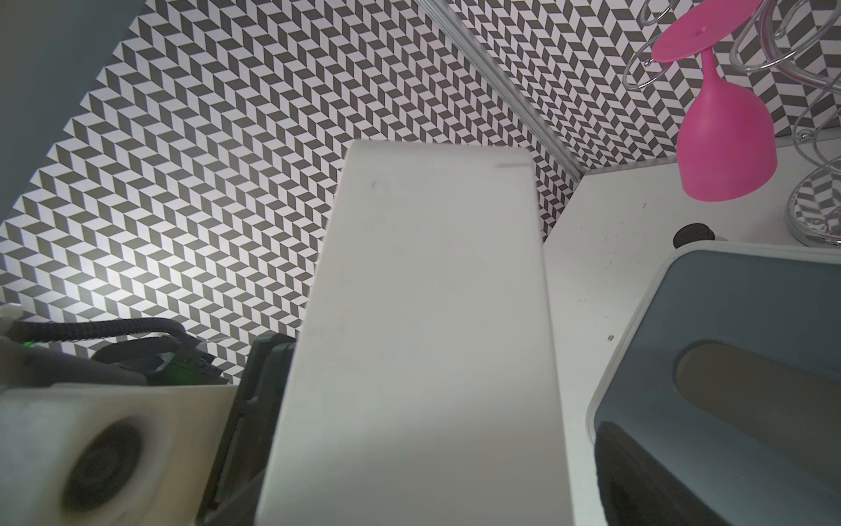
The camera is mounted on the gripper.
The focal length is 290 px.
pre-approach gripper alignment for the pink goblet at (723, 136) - 11.1 inches to the right; 2.8 inches up
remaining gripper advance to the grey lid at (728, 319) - 2.1 inches
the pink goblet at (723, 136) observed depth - 11.6 inches
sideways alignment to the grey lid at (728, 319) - 5.1 inches to the right
